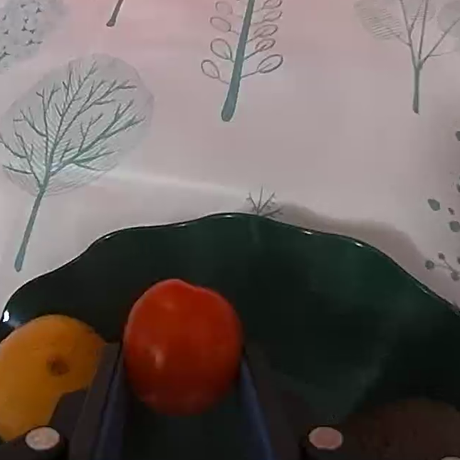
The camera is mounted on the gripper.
**Question:** What would you say the width of the cherry tomato near <180, 332> is? Spell it out.
**Answer:** three centimetres

**Question:** The yellow fruit near <50, 357> or the cherry tomato near <180, 332>, which one's closer?
**Answer:** the cherry tomato

**Question:** dist the cherry tomato near <180, 332> to the yellow fruit near <50, 357>? Spell it out.
**Answer:** five centimetres

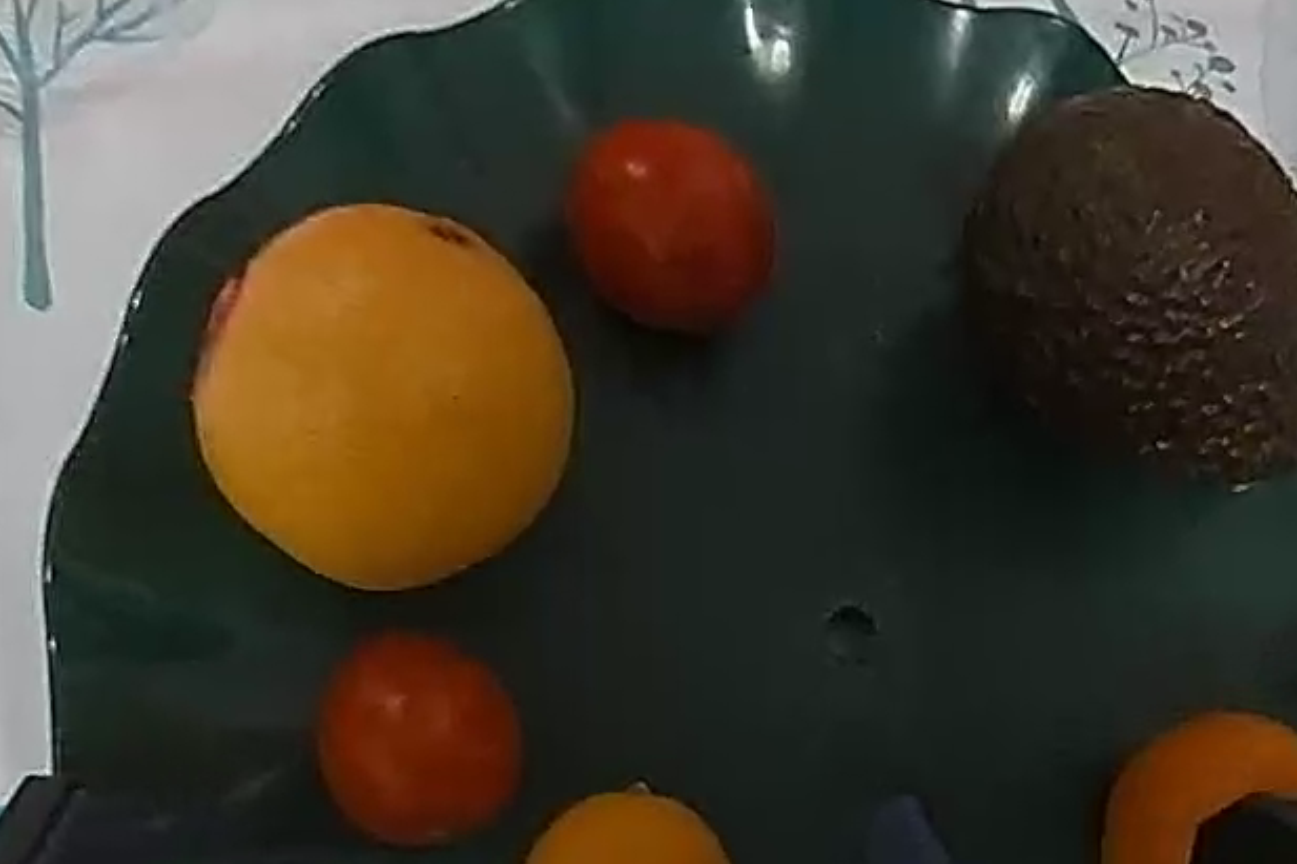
**Question:** What would you say the width of the red tomato near <419, 728> is? Spell it out.
**Answer:** three centimetres

**Question:** The red tomato near <419, 728> or the dark green plate near <816, 574>, which one's closer?
**Answer:** the red tomato

**Question:** dist the red tomato near <419, 728> to the large yellow orange near <383, 396>? Spell it out.
**Answer:** four centimetres

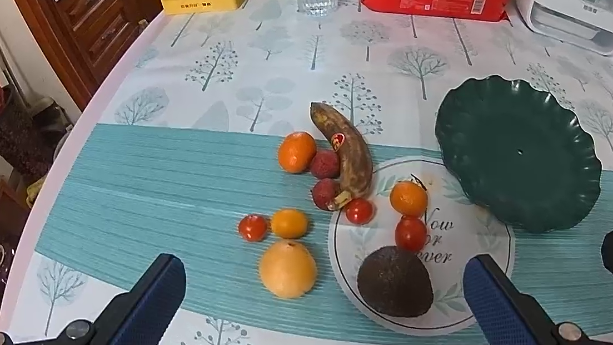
**Question:** What would you say the width of the orange near <296, 152> is? Spell it out.
**Answer:** four centimetres

**Question:** dist the orange near <296, 152> to the brown banana near <352, 149>? Spell it out.
**Answer:** six centimetres

